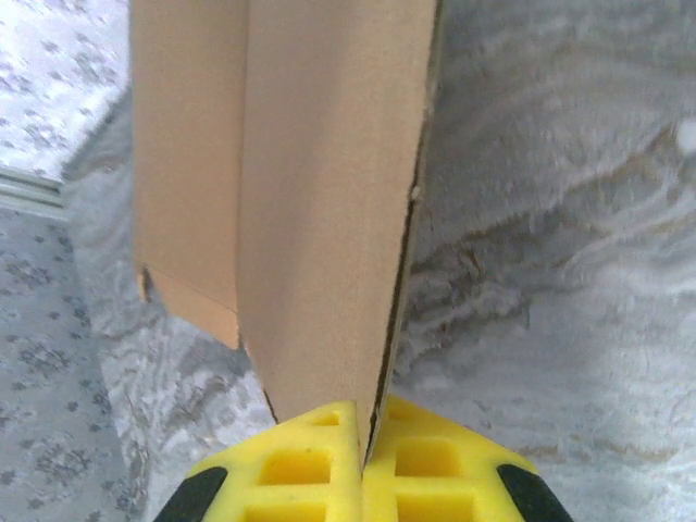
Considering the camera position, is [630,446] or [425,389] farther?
[425,389]

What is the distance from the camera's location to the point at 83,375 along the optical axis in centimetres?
48.2

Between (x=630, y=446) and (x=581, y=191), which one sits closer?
(x=630, y=446)

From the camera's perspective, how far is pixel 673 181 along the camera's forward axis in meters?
0.22

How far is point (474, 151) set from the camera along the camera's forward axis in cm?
28.1

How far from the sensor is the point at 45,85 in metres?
0.48

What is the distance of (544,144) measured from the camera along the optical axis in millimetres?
259

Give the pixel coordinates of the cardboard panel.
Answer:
(315, 196)

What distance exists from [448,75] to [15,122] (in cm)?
50.5

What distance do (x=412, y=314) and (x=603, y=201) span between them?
0.432ft

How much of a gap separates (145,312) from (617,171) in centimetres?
42.2

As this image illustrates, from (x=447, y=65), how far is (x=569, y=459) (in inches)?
10.25

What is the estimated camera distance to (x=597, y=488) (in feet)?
0.73

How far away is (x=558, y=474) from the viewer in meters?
0.23

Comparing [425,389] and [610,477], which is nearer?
[610,477]

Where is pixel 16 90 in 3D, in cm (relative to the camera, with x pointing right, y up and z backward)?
(-37.4, 19.0, -46.9)

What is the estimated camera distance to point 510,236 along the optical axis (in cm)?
26.2

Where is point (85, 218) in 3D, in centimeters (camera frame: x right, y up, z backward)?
(-32.7, 5.3, -51.7)
